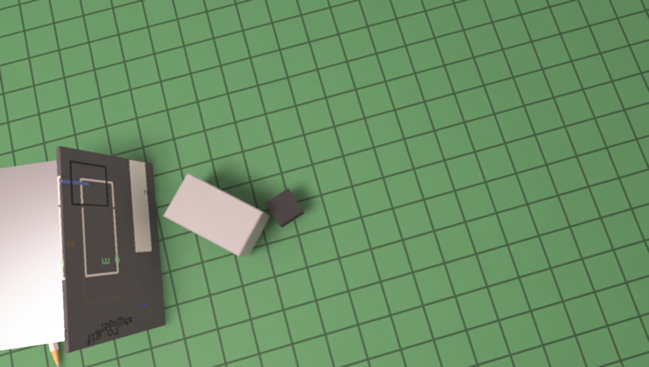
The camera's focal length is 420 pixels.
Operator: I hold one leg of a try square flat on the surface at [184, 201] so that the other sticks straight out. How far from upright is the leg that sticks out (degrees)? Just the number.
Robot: 0
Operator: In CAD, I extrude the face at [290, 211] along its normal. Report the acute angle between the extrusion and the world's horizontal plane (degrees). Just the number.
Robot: 90
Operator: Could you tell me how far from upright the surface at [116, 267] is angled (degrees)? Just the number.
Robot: 22
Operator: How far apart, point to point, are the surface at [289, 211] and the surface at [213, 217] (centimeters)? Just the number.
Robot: 7
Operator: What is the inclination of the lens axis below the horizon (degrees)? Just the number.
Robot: 80
